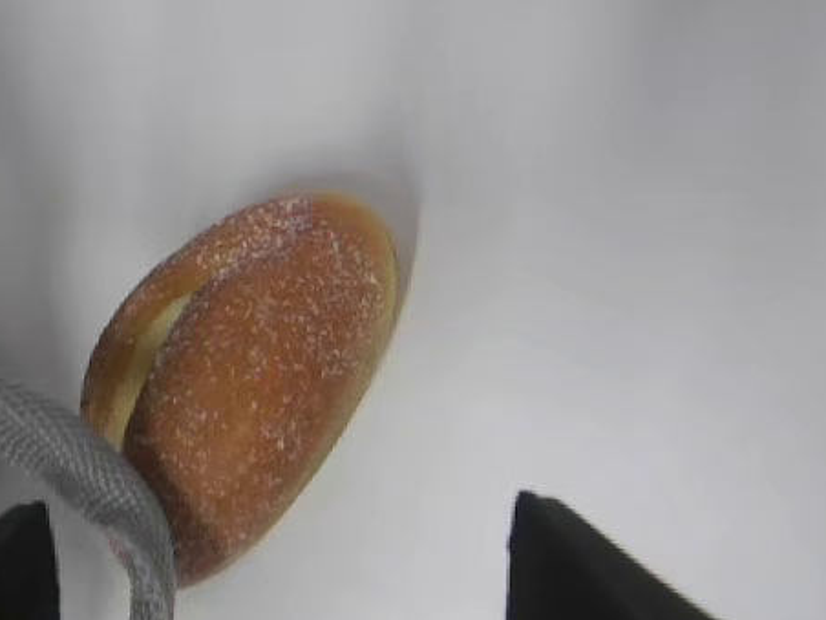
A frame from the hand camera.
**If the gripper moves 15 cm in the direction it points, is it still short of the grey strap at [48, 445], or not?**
no

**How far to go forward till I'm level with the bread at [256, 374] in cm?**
roughly 8.9 cm

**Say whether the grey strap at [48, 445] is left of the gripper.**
yes

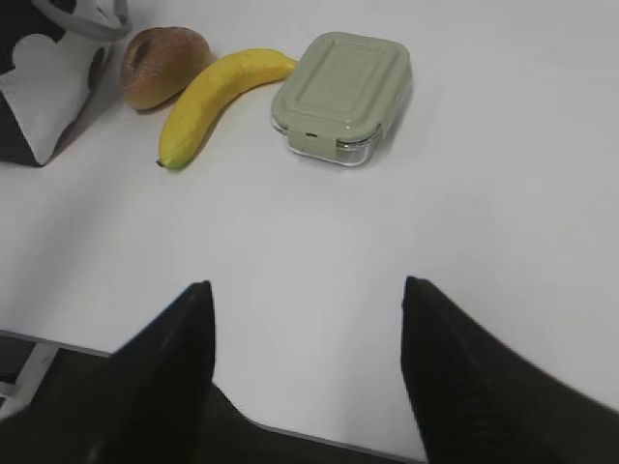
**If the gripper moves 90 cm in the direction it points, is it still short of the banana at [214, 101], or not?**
no

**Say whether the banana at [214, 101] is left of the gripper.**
yes

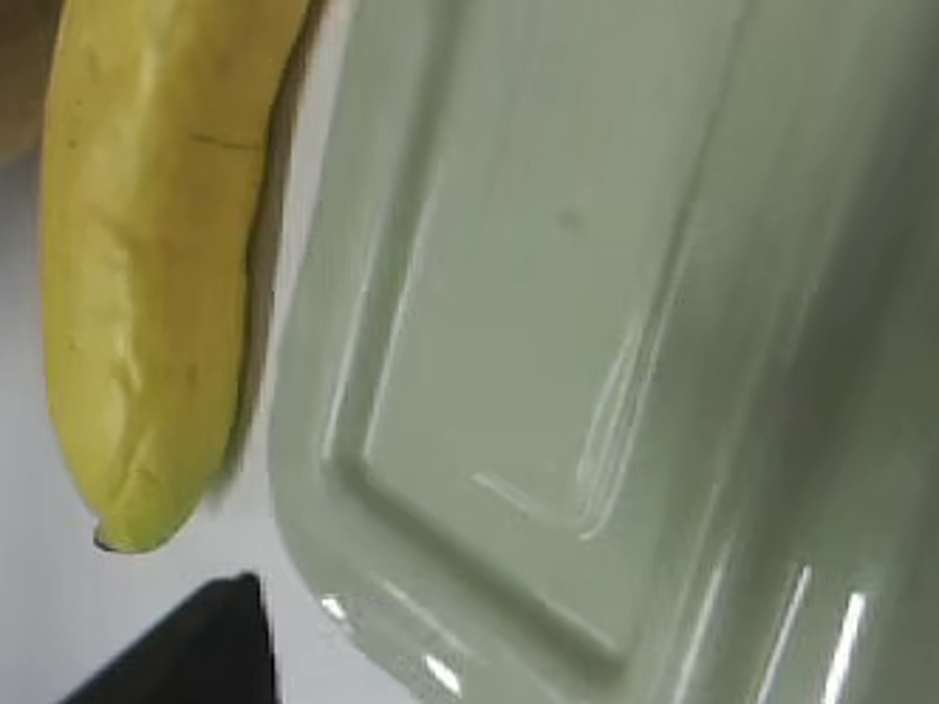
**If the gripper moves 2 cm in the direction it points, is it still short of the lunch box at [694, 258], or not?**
yes

